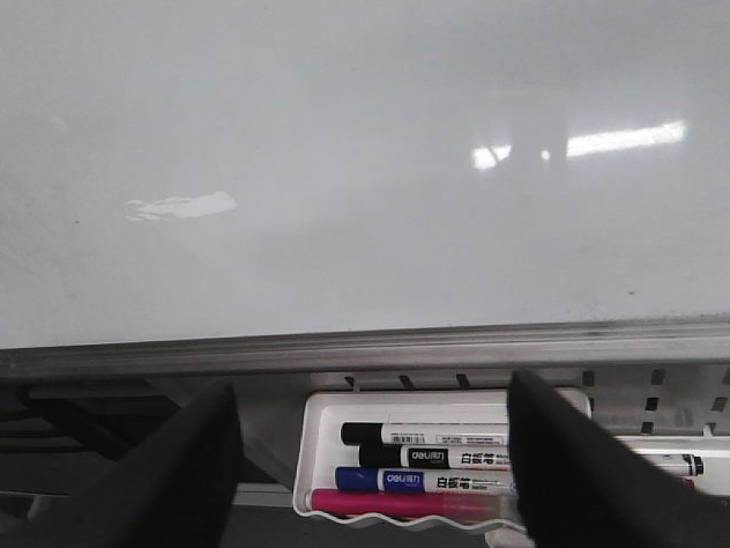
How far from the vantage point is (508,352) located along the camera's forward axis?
25.7 centimetres

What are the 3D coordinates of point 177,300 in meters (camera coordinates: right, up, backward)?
(-0.100, -0.014, -0.303)

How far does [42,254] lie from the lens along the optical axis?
12.60 inches

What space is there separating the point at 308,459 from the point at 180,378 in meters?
0.147

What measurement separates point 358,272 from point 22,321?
211mm

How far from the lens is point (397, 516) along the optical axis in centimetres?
38.9

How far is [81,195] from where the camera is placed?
302mm

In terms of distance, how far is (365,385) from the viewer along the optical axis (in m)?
0.422

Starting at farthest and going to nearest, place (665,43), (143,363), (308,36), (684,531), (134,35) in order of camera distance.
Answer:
(143,363) → (134,35) → (308,36) → (665,43) → (684,531)

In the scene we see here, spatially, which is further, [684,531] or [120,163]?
[120,163]

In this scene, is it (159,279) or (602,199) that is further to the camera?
(159,279)

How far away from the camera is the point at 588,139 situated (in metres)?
0.227

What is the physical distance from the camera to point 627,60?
0.707ft

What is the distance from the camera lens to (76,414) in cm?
53.6

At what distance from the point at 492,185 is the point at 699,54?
88mm

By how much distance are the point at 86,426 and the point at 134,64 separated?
0.403 m

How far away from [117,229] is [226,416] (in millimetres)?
229

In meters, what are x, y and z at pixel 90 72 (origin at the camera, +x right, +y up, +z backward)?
(-0.135, 0.099, -0.280)

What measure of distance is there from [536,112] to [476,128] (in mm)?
25

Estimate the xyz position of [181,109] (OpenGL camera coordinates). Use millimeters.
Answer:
(-88, 79, -272)

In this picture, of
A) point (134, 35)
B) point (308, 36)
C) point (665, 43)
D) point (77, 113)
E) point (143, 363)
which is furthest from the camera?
point (143, 363)

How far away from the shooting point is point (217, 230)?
285mm

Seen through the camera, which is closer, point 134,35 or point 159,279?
point 134,35
